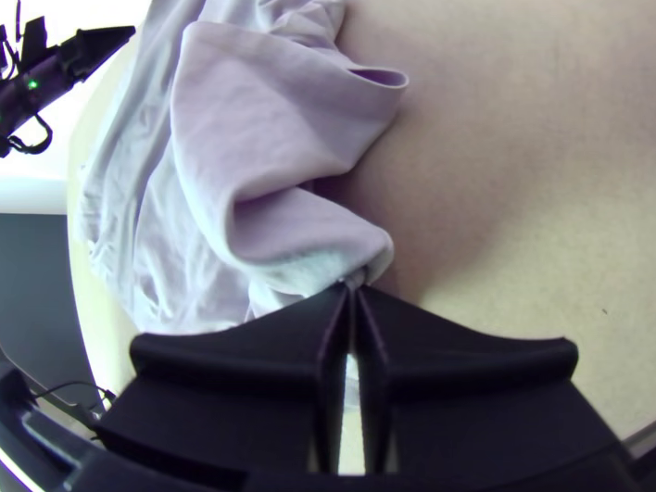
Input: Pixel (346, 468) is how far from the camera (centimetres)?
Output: Estimated at 17.7 centimetres.
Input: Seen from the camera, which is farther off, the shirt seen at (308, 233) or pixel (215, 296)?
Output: I'd go with pixel (215, 296).
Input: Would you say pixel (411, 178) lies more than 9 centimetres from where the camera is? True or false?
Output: True.
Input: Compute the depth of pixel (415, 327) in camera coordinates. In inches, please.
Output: 2.5 inches, roughly.
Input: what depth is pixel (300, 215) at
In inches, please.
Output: Somewhere near 4.8 inches.
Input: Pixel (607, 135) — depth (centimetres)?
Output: 9.5 centimetres from the camera.
